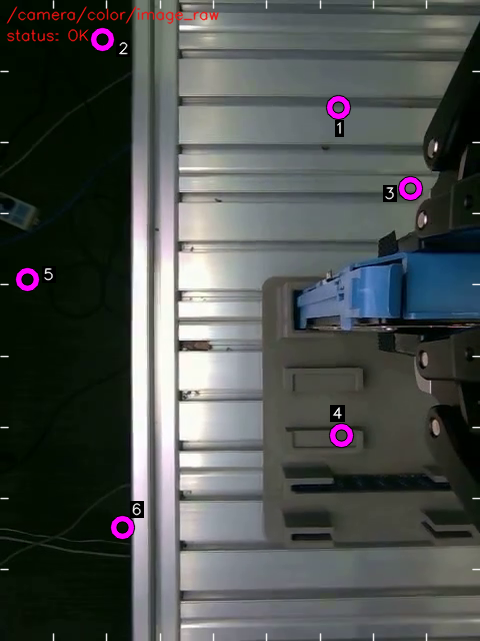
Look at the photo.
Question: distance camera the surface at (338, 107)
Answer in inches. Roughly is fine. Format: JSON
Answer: {"result_in": 13}

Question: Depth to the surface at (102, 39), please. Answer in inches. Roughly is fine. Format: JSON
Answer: {"result_in": 45}

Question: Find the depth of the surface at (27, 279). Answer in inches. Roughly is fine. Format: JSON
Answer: {"result_in": 44}

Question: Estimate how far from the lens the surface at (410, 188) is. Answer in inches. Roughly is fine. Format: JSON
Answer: {"result_in": 13}

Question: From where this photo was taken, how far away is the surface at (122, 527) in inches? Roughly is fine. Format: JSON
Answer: {"result_in": 44}

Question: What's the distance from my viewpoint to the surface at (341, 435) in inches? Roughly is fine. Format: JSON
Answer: {"result_in": 12}

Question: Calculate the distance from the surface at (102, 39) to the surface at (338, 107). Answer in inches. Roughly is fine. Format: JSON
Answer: {"result_in": 45}

